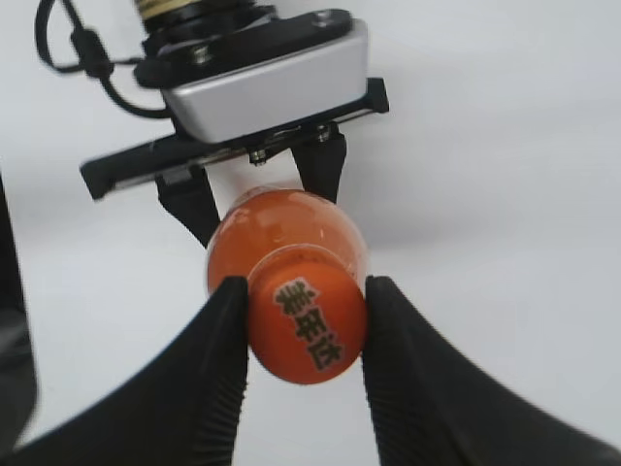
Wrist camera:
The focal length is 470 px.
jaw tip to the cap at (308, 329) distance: 1.3 centimetres
